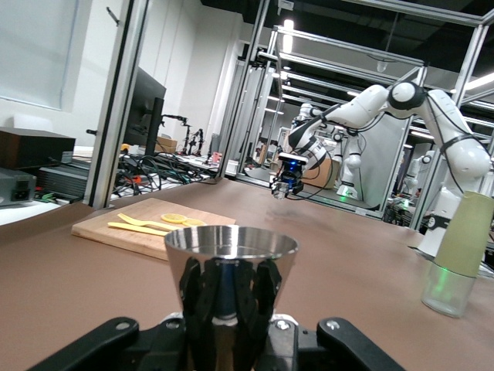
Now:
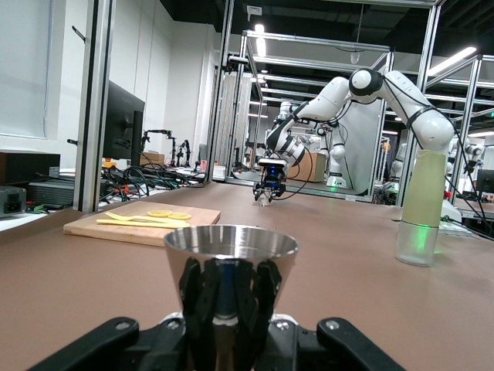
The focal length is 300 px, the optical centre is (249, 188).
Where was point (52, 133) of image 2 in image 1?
[68, 105]
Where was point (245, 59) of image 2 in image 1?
[275, 57]
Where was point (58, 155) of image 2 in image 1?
[73, 139]
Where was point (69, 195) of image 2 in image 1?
[81, 186]
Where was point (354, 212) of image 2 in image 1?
[366, 231]
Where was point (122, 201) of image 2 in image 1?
[134, 195]
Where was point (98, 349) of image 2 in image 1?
on the gripper
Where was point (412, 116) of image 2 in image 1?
[448, 141]
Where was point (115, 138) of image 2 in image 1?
[132, 124]
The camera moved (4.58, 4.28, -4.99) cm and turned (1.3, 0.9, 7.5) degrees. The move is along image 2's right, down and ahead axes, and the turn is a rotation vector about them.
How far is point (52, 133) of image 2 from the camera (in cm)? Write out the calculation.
Match in image 1: (68, 105)
Lens distortion: small
With the camera's turn undone = (68, 105) rotated by (-1.3, -0.9, -7.5) degrees = (54, 136)
Shift in y = 136 - 133 = 3 px, too small to triangulate
Estimated depth ≈ 291.2 cm
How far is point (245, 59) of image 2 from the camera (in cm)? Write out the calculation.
Match in image 1: (275, 57)
Lens distortion: small
With the camera's turn undone = (275, 57) rotated by (-1.3, -0.9, -7.5) degrees = (253, 63)
Shift in x = 253 - 245 = 8 px, too small to triangulate
Estimated depth ≈ 180.4 cm
